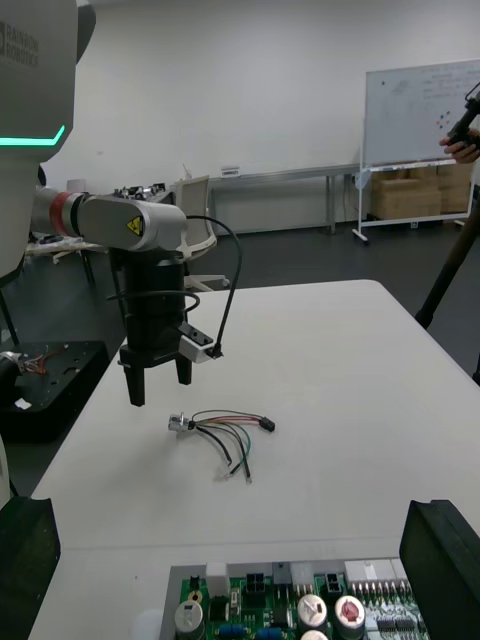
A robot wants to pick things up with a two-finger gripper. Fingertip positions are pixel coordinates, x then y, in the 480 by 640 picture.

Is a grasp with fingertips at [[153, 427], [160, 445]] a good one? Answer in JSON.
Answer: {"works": false, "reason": "misses"}

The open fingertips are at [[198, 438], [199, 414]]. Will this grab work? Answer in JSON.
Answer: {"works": false, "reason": "slips"}

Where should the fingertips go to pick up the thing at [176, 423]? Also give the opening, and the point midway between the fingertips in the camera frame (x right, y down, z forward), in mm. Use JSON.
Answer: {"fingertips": [[181, 441], [189, 415]], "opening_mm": 65, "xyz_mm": [-80, 174, 642]}

